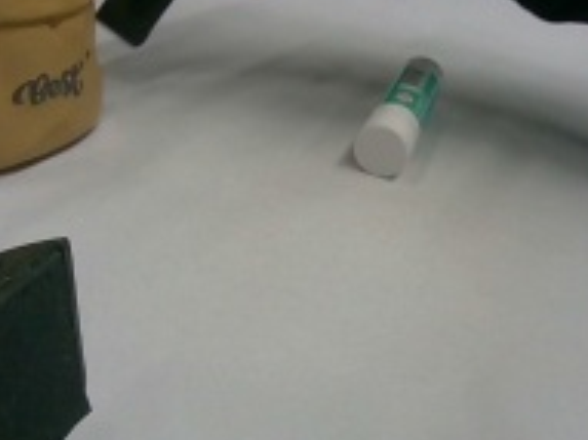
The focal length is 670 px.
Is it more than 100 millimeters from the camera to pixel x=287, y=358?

Yes.

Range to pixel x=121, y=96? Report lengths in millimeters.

Approximately 337 millimeters.

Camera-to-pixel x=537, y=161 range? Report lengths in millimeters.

Approximately 340 millimeters.

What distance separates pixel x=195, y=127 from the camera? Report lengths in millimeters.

Approximately 322 millimeters.

